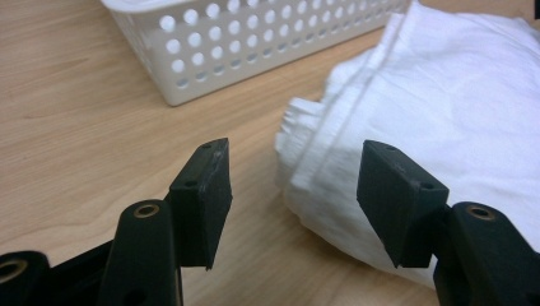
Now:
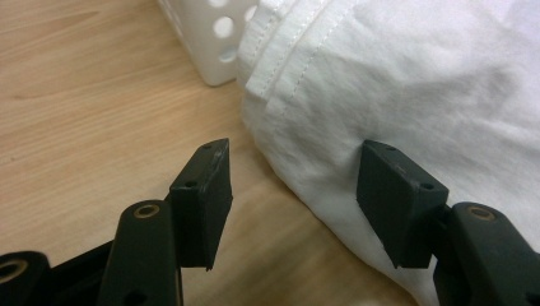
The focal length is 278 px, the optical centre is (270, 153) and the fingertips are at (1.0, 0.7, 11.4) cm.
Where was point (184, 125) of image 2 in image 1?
[152, 132]
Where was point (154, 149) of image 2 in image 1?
[131, 147]
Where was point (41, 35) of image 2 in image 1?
[44, 75]
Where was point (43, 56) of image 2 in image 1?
[47, 89]
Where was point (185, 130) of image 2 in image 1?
[153, 135]
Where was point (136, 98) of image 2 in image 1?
[118, 115]
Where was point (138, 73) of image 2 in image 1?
[119, 99]
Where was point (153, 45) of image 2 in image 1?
[130, 80]
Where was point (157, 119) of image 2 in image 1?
[133, 128]
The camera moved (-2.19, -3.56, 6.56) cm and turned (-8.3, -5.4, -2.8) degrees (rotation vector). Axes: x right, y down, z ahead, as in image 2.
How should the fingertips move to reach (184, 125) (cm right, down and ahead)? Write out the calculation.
In image 1: (152, 132)
Lens distortion: small
Corrected for the turn = (152, 132) rotated by (8.3, 5.4, 2.8) degrees = (182, 87)
Disparity in y = 87 - 125 = -38 px
Pixels from centre = 87 - 153 = -66 px
Depth = (focal length · move down - pixels from centre · move ahead) / disparity = (278 · (-3.56) - (-66) · 6.56) / (-38) = (-989.68 - (-432.96)) / (-38) = -556.72 / (-38) = 14.7 cm
Right of the camera = (x - centre x) · depth / focal length = (184 - 270) · 14.7 / 278 = -4.5 cm
Down from the camera = (y - centre y) · depth / focal length = (125 - 153) · 14.7 / 278 = -1.5 cm
From the fingertips = (right, down, depth) - fingertips = (-4.5, -1.5, 14.7) - (1.0, 0.7, 11.4) = (-5.5, -2.2, 3.3) cm
Is that point where the fingertips would close? no
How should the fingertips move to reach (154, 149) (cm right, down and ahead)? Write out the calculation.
In image 1: (131, 147)
Lens distortion: small
Corrected for the turn = (131, 147) rotated by (8.3, 5.4, 2.8) degrees = (162, 101)
Disparity in y = 101 - 149 = -48 px
Pixels from centre = 101 - 153 = -52 px
Depth = (focal length · move down - pixels from centre · move ahead) / disparity = (278 · (-3.56) - (-52) · 6.56) / (-48) = (-989.68 - (-341.12)) / (-48) = -648.56 / (-48) = 13.5 cm
Right of the camera = (x - centre x) · depth / focal length = (154 - 270) · 13.5 / 278 = -5.6 cm
Down from the camera = (y - centre y) · depth / focal length = (149 - 153) · 13.5 / 278 = -0.2 cm
From the fingertips = (right, down, depth) - fingertips = (-5.6, -0.2, 13.5) - (1.0, 0.7, 11.4) = (-6.6, -0.9, 2.1) cm
Is that point where the fingertips would close? no
